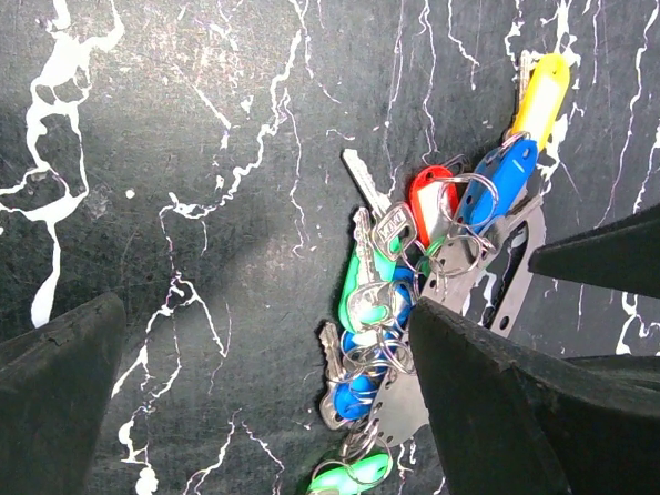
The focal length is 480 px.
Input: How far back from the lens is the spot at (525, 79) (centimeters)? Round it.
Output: Around 23 centimeters
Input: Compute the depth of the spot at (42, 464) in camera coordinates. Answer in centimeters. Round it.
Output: Around 9 centimeters
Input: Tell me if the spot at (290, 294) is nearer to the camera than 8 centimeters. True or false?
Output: False
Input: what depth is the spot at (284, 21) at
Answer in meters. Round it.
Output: Around 0.17 meters
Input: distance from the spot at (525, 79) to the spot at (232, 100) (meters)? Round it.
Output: Around 0.14 meters
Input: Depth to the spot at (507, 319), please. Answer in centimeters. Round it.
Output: Around 27 centimeters
